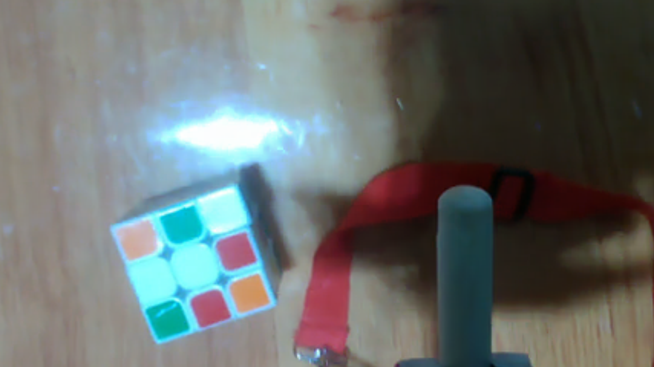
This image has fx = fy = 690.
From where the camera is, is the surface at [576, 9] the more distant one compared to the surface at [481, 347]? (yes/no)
Yes.
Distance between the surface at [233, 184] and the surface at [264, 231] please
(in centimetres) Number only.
3.8
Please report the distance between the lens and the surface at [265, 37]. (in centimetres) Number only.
33.1
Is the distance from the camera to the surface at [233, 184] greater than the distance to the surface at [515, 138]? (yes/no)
No.
